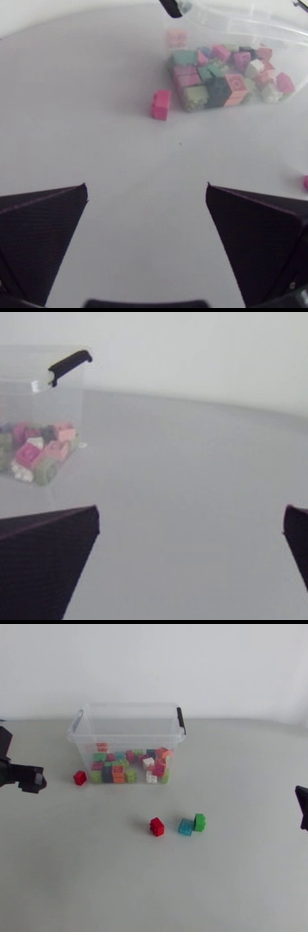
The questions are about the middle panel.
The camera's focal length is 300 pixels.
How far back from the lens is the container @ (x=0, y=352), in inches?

Approx. 19.6in

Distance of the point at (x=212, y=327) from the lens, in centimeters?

Approx. 64.3cm

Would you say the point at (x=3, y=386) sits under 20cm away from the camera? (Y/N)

N

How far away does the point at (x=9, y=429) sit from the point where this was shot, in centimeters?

Approx. 38.8cm

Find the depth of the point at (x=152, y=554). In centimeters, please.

Approx. 35.6cm

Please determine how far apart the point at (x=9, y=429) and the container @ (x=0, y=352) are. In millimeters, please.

Approx. 219mm

